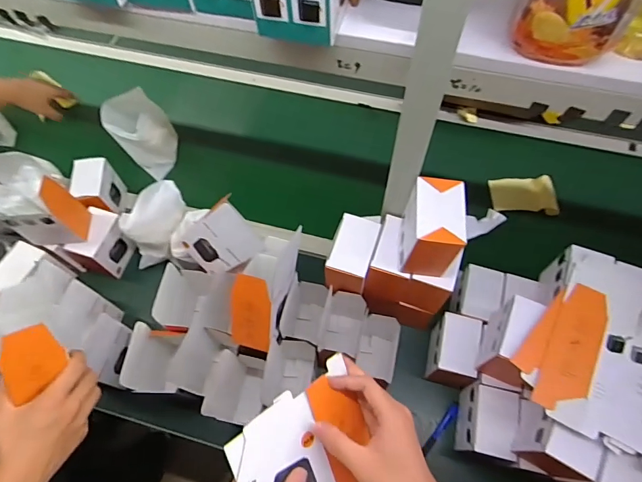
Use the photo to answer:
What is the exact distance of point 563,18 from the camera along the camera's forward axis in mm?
381

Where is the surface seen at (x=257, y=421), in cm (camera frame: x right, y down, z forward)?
(-6.0, 17.1, 39.6)

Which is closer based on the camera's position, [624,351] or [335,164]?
[624,351]

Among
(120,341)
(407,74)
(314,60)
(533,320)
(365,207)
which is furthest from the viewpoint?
(365,207)

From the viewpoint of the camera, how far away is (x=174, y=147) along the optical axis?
3.225 feet

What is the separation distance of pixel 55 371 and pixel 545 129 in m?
1.12

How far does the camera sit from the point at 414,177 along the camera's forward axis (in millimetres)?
574

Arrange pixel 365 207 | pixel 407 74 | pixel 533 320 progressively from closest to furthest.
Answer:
1. pixel 407 74
2. pixel 533 320
3. pixel 365 207

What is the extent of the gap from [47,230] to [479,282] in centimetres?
82.7

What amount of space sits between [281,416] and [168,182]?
23.26 inches

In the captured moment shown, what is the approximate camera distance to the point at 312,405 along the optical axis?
17.11 inches

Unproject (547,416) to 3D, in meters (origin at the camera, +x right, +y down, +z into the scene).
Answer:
(0.285, 0.220, 0.523)

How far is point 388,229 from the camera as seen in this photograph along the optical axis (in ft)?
2.15

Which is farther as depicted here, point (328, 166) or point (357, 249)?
point (328, 166)

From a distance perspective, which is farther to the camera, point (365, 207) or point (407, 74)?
point (365, 207)

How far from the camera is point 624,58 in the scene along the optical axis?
43.6 cm

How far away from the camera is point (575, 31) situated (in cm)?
39.0

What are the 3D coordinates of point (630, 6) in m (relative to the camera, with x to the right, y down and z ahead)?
(0.275, -0.208, 0.369)

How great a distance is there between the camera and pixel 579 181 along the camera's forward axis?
1142mm

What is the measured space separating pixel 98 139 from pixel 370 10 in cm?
89.2

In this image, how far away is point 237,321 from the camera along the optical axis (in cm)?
61.0

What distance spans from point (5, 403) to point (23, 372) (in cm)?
5.3

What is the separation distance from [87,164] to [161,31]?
420mm
